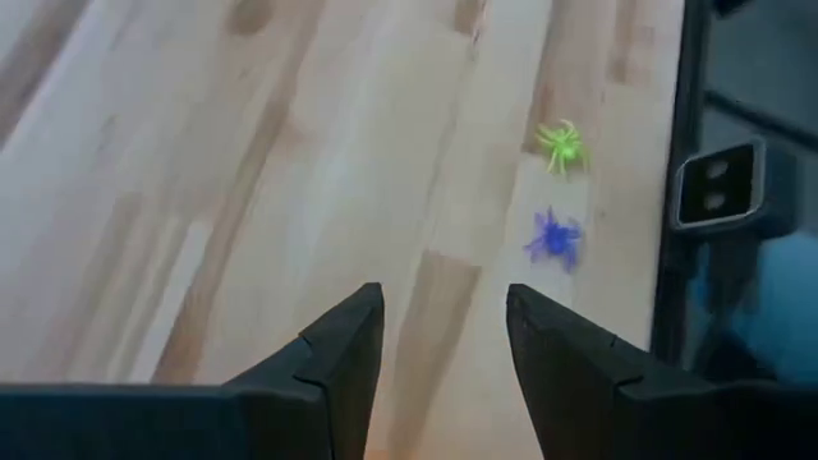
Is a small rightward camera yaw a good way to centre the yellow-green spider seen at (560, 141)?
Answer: yes
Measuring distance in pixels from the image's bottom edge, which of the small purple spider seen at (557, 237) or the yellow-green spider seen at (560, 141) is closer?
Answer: the small purple spider
